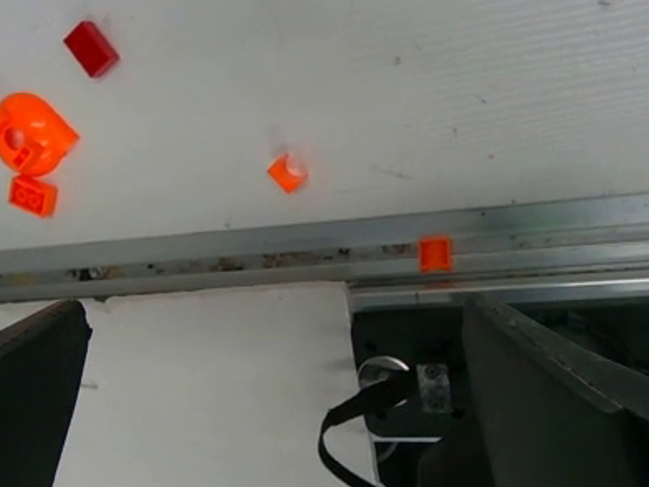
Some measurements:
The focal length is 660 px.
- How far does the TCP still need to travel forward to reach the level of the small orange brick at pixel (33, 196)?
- Something like 16.5 cm.
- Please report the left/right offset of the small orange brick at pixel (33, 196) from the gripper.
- Something like 14.0 cm left.
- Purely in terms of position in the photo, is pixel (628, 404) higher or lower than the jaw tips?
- Pixel (628, 404) is lower in the photo.
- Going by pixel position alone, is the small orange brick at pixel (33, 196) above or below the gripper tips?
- In the picture, the small orange brick at pixel (33, 196) is above the gripper tips.
